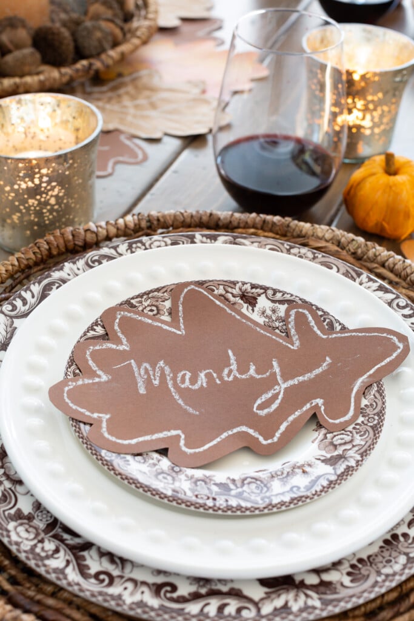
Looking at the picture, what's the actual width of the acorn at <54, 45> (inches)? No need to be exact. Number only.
1
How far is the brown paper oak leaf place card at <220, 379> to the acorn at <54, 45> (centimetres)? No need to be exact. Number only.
41
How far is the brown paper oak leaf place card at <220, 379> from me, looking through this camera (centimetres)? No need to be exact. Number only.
53
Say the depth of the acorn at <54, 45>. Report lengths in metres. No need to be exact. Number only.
0.82
